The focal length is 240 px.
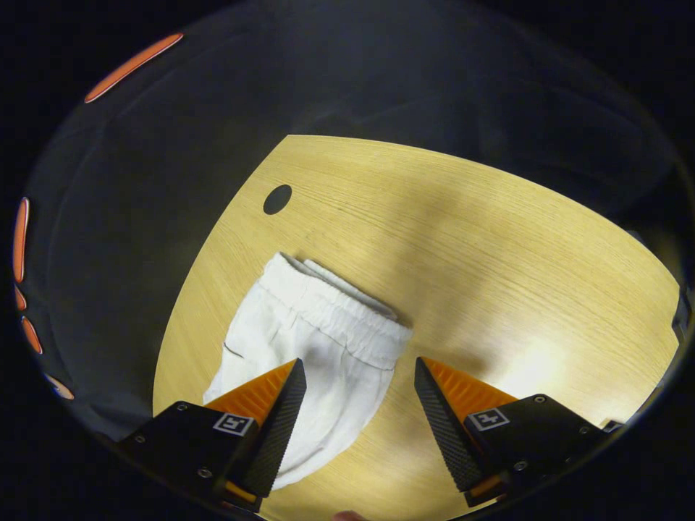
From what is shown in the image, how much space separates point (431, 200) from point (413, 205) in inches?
0.73

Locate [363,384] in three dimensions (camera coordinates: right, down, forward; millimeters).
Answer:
(11, 103, 147)

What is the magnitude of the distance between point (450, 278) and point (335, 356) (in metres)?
0.111

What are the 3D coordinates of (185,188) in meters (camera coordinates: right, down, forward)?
(-0.267, -0.136, 0.295)

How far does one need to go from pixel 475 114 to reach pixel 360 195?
482 millimetres

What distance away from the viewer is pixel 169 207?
0.939 ft

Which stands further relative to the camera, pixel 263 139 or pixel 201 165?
pixel 263 139

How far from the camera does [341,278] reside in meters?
0.209

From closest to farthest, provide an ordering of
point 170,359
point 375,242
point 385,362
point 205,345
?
point 385,362, point 375,242, point 205,345, point 170,359

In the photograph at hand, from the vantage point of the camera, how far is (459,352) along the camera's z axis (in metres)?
0.139

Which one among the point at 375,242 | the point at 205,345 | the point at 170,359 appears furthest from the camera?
the point at 170,359

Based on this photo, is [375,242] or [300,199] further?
[300,199]

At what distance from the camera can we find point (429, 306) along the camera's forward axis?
16.4 cm

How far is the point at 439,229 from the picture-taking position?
18.5 centimetres

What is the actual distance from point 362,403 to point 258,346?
0.362ft

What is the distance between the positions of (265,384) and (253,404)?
2.2 cm

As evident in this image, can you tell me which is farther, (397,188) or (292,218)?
(292,218)

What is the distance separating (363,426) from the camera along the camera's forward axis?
0.434 ft

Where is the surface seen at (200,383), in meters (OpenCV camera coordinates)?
(-0.227, 0.211, 0.251)

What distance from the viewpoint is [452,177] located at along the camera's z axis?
0.198 metres

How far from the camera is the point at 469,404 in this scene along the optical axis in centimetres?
7.2

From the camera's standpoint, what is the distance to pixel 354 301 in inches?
6.63

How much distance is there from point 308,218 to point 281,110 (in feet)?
0.948
